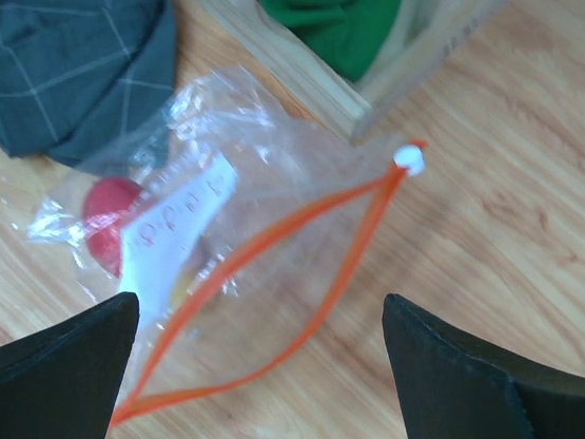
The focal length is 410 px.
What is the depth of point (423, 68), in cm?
32.5
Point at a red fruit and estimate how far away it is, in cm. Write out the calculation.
Pixel: (109, 201)
Edges: (96, 259), (117, 177)
Size in pixels = sqrt((117 - 96)^2 + (259 - 177)^2) = 85 px
True size ≈ 6.5 cm
Distance = focal length * true size / size in pixels = 410 * 6.5 / 85 = 31.4 cm
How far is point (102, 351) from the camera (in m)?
0.121
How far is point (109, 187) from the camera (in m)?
0.312
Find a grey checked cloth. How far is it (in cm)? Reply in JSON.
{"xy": [79, 71], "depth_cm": 35.8}
